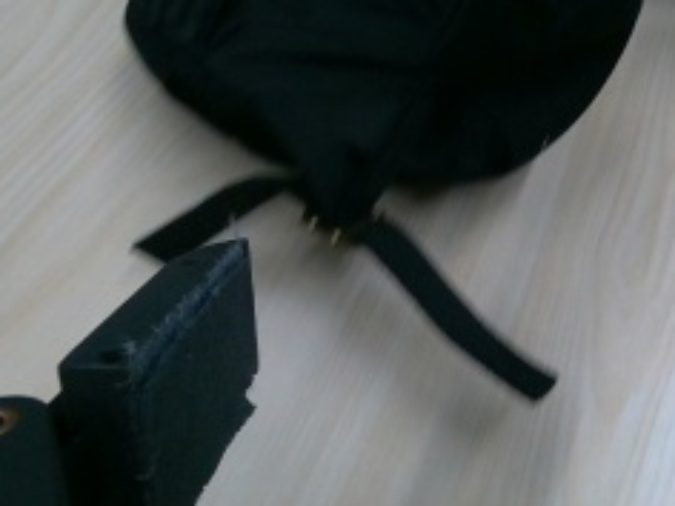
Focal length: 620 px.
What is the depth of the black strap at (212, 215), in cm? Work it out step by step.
Actual size ≈ 5.3 cm
Edge pixels: (153, 253), (276, 175)
Size in the image = √((276 - 153)² + (253 - 175)²) = 146 px
Distance from the camera = focal length · actual size / size in the image = 620 · 5.3 / 146 = 22.5 cm
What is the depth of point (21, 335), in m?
0.207
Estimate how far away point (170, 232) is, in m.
0.227
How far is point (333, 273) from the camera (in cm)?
22.2
